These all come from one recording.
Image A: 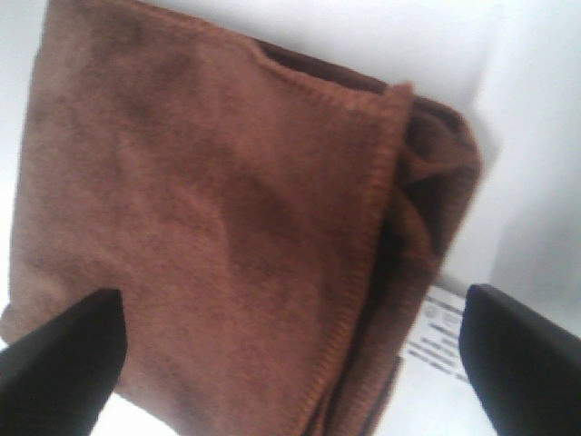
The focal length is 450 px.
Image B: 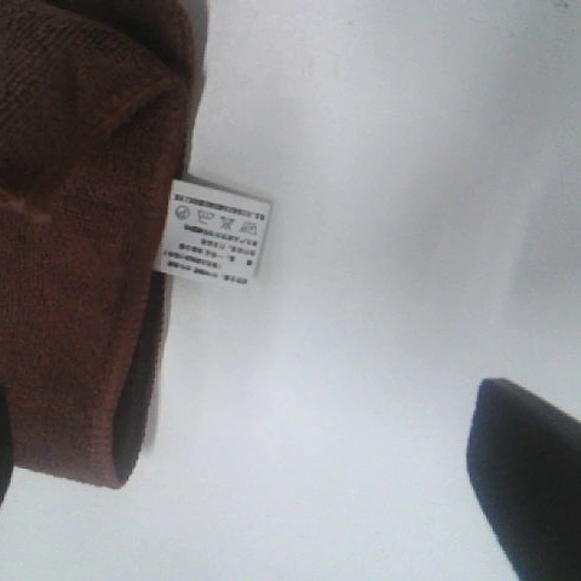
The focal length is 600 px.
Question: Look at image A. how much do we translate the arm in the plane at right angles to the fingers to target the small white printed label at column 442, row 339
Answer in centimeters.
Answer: Right: 4.9 cm; down: 2.1 cm.

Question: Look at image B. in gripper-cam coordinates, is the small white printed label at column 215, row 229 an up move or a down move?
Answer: Up.

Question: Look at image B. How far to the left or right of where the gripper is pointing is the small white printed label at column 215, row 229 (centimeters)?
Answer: Left: 0.5 cm.

